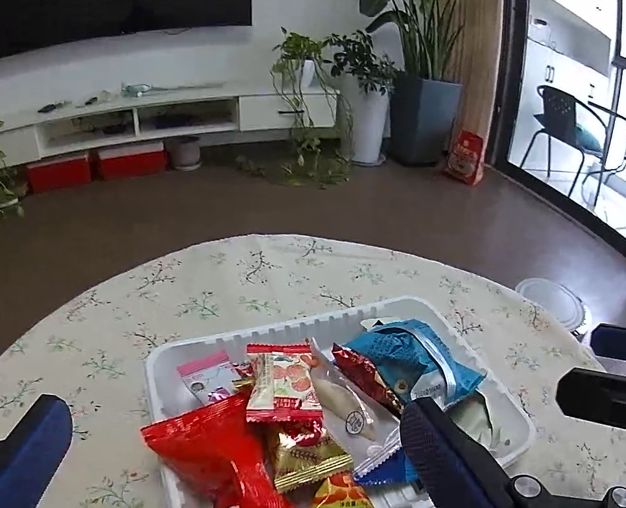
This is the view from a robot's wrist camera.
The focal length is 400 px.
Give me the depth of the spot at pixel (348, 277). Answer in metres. The spot at pixel (348, 277) sits about 0.467 m away.
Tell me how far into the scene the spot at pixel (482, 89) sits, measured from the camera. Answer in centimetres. Somewhere near 226.8 cm.
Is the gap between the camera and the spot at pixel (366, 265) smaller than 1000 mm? yes
